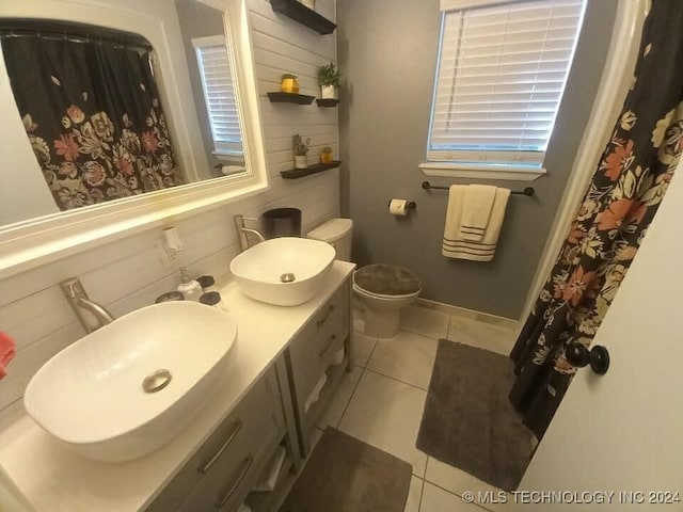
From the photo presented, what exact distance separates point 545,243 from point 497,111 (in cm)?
85

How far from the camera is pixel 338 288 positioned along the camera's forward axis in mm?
1242

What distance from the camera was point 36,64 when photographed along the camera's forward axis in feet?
2.31

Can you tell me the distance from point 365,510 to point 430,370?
827mm

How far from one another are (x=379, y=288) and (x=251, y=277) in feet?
3.13

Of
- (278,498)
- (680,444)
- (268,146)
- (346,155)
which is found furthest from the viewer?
(346,155)

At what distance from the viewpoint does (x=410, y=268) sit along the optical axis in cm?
216

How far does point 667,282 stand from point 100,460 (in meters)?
1.10

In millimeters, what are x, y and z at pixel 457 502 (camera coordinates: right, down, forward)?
(476, 1016, 1121)

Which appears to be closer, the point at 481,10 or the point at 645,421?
the point at 645,421

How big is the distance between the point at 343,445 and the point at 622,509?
1064 millimetres

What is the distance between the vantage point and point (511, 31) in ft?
4.59

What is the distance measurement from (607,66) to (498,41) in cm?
51

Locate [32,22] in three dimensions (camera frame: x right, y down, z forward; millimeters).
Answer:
(-781, -589, 689)

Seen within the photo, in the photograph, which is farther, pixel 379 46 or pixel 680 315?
pixel 379 46

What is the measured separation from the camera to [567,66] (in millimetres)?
1363

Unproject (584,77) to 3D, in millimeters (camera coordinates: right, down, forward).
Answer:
(1198, -882, 1346)

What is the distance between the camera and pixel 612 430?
0.56 meters

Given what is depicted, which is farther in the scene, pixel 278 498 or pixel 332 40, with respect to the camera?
pixel 332 40

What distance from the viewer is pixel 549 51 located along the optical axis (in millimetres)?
1369

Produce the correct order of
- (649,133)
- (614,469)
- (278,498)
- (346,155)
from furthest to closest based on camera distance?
(346,155) > (278,498) > (649,133) > (614,469)

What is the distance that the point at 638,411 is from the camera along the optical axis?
19.7 inches

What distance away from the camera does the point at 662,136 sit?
33.4 inches
